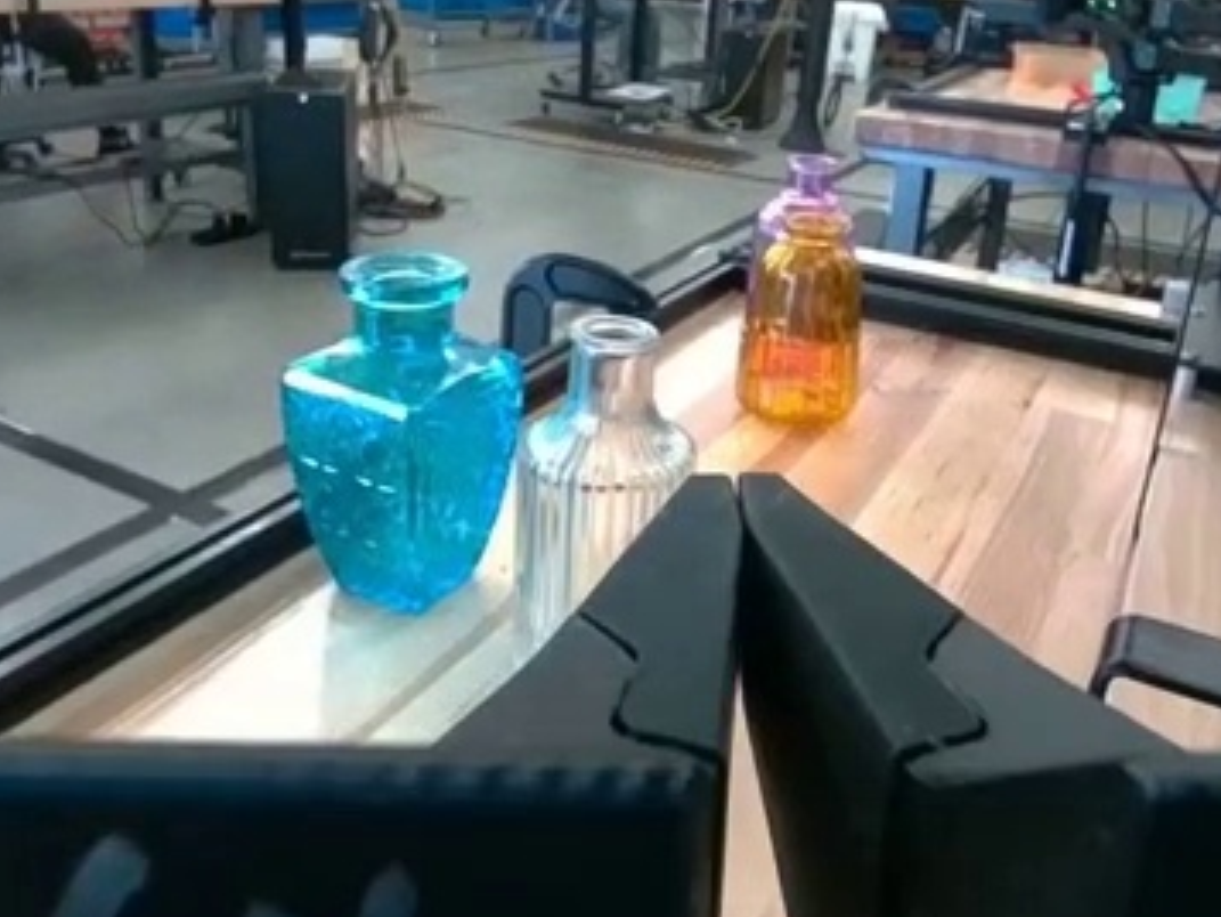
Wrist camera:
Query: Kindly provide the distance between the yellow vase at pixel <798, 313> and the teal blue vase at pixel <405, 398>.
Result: Just about 26.6cm.
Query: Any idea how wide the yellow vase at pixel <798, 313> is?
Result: I'd estimate 6.1cm.
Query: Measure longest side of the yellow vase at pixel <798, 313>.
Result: around 11.2cm
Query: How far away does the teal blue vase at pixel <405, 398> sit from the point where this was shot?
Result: Roughly 38.5cm.
